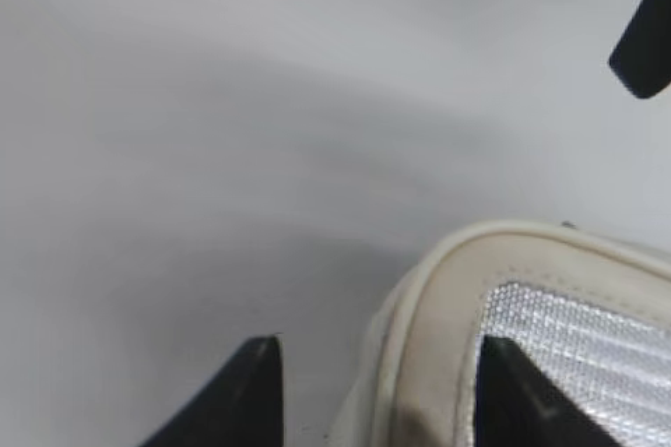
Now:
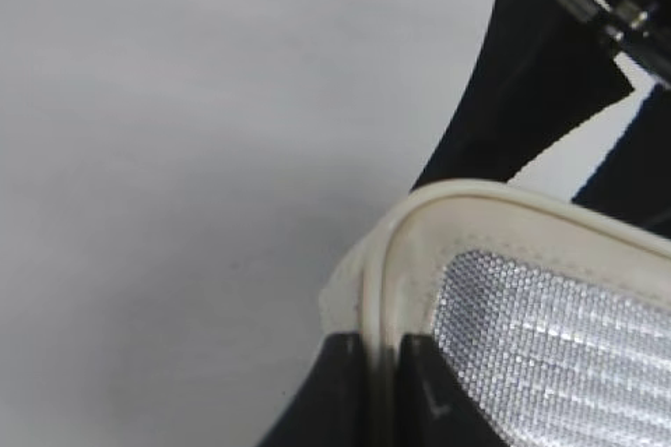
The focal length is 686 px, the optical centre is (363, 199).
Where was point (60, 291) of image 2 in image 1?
[96, 329]
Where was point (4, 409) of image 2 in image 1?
[50, 440]
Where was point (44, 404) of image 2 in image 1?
[85, 434]
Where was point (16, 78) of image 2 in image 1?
[49, 139]
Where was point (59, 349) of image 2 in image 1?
[97, 383]
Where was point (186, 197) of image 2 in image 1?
[206, 237]
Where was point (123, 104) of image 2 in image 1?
[146, 155]
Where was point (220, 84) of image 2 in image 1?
[232, 131]
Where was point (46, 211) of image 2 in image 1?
[81, 257]
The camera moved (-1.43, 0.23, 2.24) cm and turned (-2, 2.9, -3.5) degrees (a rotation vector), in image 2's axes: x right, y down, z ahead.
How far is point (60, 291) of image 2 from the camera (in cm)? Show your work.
Match in image 1: (96, 329)
Lens distortion: small
With the camera's turn undone = (96, 329) rotated by (2, -2.9, 3.5) degrees = (50, 289)
Parallax in x = 50 - 60 = -10 px
Pixels from centre = 50 - 363 = -313 px
Depth = (focal length * move right - pixels from centre * move ahead) / parallax = (686 * (-1.43) - (-313) * 2.24) / (-10) = (-980.98 - (-701.12)) / (-10) = -279.86 / (-10) = 28.0 cm
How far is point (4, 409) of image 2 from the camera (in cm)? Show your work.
Match in image 1: (50, 440)
Lens distortion: small
With the camera's turn undone = (50, 440) rotated by (2, -2.9, 3.5) degrees = (-3, 398)
Parallax in y = 398 - 409 = -11 px
Pixels from centre = 398 - 199 = 199 px
Depth = (focal length * move down - pixels from centre * move ahead) / parallax = (686 * 0.23 - 199 * 2.24) / (-11) = (157.78 - 445.76) / (-11) = -287.98 / (-11) = 26.2 cm
